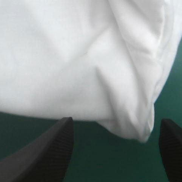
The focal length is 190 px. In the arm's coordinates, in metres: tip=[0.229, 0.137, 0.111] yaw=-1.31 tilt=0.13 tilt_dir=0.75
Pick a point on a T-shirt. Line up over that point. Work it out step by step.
T-shirt: pixel (141, 129)
Going straight down, the gripper lands at: (118, 117)
Offset right in the image ≈ 0.019 m
Offset up in the image ≈ -0.008 m
Image right, in the arm's axes = (cos(yaw), sin(yaw)) = (cos(-1.31), sin(-1.31)) = (0.258, -0.966)
Image up, in the arm's axes = (-sin(yaw), cos(yaw)) = (0.966, 0.258)
Move = offset right × image right + offset up × image up = 0.019 × (0.258, -0.966) + (-0.008) × (0.966, 0.258) = (-0.003, -0.020) m
Goal = tip + move = (0.229, 0.137) + (-0.003, -0.020) = (0.226, 0.117) m
Length of the move = √((-0.003)² + (-0.020)²) = 0.02022 m
Lined up already (within 0.02 m)? 0.02022 ≥ 0.02, so no
